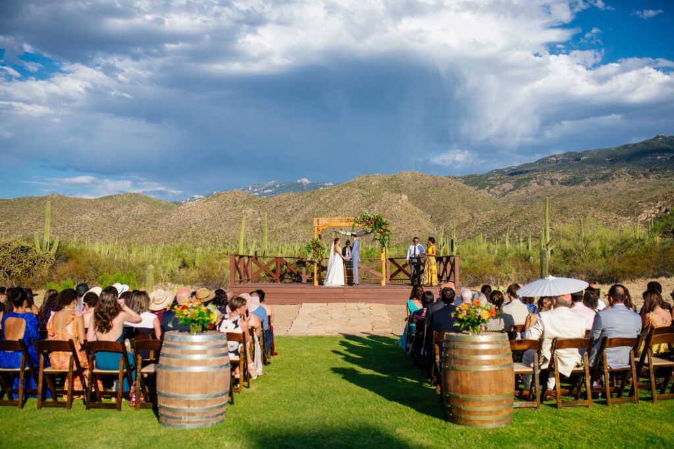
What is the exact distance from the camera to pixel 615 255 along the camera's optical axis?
989 inches

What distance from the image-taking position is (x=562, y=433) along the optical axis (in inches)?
205

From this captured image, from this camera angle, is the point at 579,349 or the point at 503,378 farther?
the point at 579,349

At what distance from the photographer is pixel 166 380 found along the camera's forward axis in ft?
17.2

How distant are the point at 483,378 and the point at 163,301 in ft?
15.9

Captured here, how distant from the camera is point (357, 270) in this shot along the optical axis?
766 inches

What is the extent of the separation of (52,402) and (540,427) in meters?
4.91

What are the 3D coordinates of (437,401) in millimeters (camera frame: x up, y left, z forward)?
(-1982, -1121, 6426)

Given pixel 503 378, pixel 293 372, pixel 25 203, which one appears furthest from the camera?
pixel 25 203

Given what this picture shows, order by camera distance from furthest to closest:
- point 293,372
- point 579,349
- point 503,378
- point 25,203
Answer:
point 25,203
point 293,372
point 579,349
point 503,378

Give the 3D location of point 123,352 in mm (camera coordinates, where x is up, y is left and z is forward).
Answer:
(-1300, 2169, 5840)

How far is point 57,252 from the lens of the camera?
23547 mm

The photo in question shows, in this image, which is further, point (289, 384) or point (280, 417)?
point (289, 384)

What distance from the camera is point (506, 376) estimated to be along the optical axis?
17.2 ft

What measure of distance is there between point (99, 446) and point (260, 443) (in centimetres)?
135

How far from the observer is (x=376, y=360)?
9.38m

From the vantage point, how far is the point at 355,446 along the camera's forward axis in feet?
16.3

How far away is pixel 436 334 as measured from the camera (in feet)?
22.5

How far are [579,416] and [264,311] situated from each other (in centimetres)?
477

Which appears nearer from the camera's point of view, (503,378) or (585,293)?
(503,378)

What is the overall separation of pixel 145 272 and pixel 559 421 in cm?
2164

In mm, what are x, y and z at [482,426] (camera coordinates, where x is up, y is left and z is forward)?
(-1845, -1329, 5242)

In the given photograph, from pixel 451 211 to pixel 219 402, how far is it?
59.1 metres
